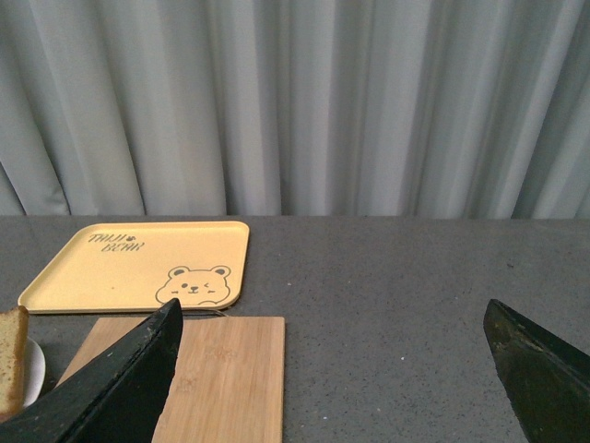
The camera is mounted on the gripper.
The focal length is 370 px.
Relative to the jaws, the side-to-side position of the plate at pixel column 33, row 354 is 30.2 centimeters to the left.
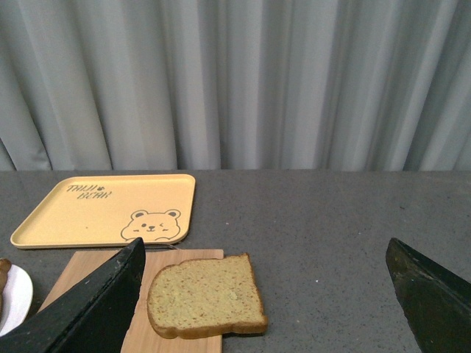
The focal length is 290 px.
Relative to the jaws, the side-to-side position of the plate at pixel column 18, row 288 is 29.9 centimeters to the left.
